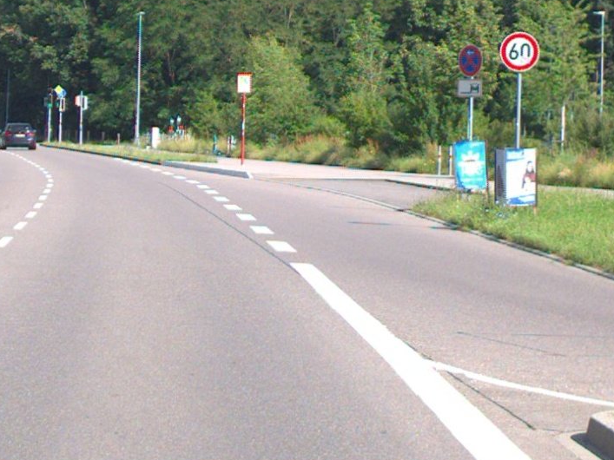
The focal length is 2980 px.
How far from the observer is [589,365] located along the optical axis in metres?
19.3

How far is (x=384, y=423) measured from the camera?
50.2ft

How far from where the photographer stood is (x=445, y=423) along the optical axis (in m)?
15.3

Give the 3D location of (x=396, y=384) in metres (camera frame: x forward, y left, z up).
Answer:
(17.50, -0.52, -0.90)

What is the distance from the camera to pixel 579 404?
16587 mm

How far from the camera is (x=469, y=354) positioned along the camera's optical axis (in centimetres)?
1999

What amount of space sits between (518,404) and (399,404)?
26.1 inches

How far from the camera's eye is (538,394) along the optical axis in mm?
17137

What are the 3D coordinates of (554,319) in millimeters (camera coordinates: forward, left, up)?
(24443, -2026, -728)

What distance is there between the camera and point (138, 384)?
56.6 ft

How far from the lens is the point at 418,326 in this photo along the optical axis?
74.8 feet

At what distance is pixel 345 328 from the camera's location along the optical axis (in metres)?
22.2

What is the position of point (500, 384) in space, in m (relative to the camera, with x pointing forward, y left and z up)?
(17.80, -1.15, -0.91)
